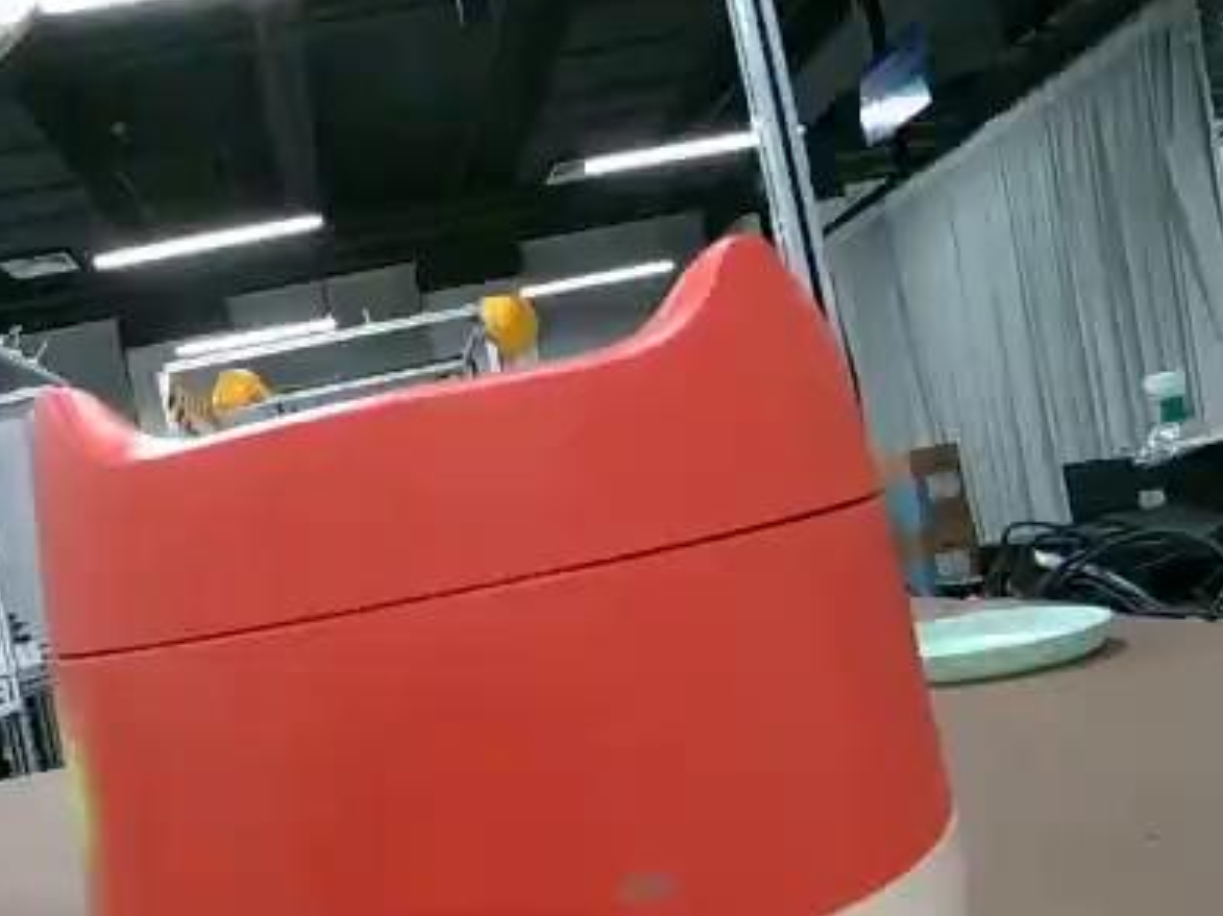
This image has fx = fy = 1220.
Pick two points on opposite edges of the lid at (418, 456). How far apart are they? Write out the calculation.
True span ≈ 14.4 cm
Edges: (41, 542), (843, 361)
Span in pixels = √((843 − 41)² + (542 − 361)²) = 822 px
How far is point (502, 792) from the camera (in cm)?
17.5
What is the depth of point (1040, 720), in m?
0.658
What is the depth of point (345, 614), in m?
0.178
